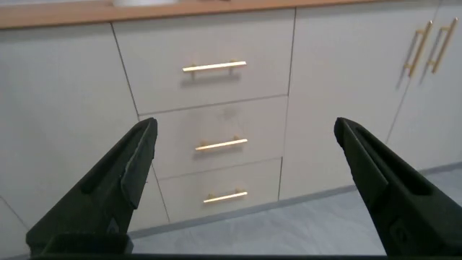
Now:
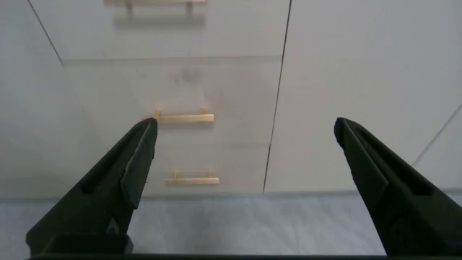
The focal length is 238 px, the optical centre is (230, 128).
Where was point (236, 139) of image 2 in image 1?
[258, 156]
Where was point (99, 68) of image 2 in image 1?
[166, 117]
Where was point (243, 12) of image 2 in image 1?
[264, 70]
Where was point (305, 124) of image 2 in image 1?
[305, 137]
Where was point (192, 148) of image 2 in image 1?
[225, 169]
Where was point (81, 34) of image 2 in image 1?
[158, 95]
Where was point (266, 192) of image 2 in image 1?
[281, 200]
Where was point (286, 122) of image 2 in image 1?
[292, 138]
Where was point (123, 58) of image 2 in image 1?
[184, 107]
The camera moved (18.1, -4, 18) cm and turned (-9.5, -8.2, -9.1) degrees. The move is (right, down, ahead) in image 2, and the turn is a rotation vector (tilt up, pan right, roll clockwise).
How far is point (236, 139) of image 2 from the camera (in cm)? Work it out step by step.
Match in image 1: (258, 156)
Lens distortion: small
With the camera's turn undone = (258, 156) rotated by (9.5, 8.2, 9.1) degrees = (291, 124)
Disparity in x = 291 - 236 = 55 px
Pixels from centre = 291 - 230 = 61 px
Depth = (focal length × move right - pixels from centre × move ahead) / disparity = (238 × 18.1 - 61 × 18) / 55 = (4307.8 - 1098) / 55 = 3209.8 / 55 = 58.4 cm
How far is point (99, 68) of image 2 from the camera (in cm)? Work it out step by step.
Match in image 1: (166, 117)
Lens distortion: small
With the camera's turn undone = (166, 117) rotated by (9.5, 8.2, 9.1) degrees = (206, 70)
Disparity in x = 206 - 99 = 107 px
Pixels from centre = 206 - 230 = -24 px
Depth = (focal length × move right - pixels from centre × move ahead) / disparity = (238 × 18.1 - (-24) × 18) / 107 = (4307.8 - (-432)) / 107 = 4739.8 / 107 = 44.3 cm
